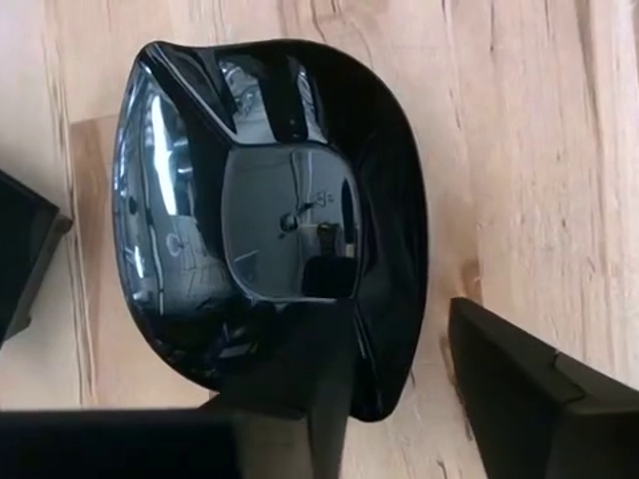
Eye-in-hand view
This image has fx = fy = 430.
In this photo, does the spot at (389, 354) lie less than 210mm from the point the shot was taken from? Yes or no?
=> yes
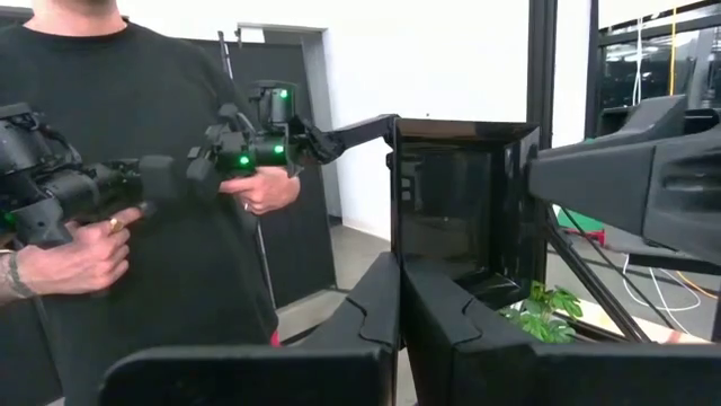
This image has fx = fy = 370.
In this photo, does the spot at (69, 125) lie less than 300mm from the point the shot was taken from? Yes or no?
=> no
